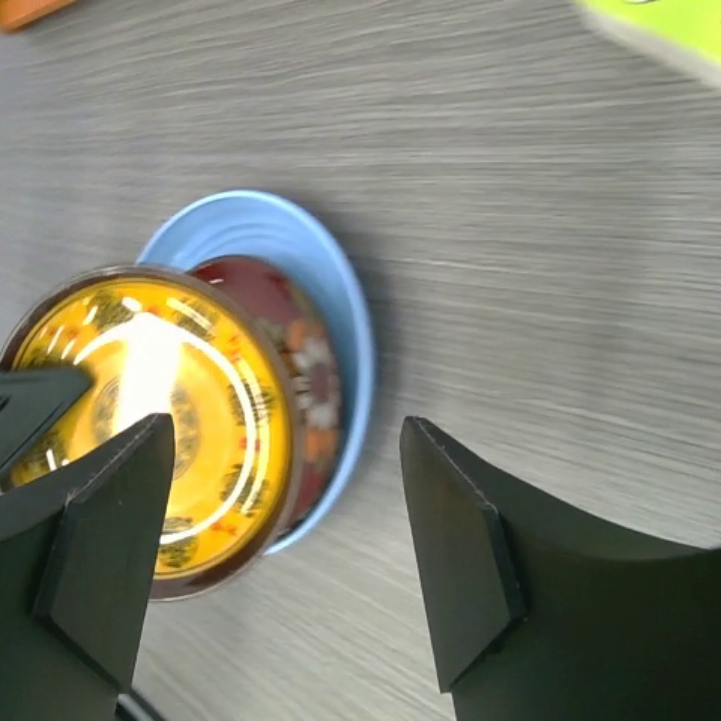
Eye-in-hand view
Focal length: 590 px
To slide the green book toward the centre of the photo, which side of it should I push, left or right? right
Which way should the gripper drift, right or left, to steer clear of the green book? left
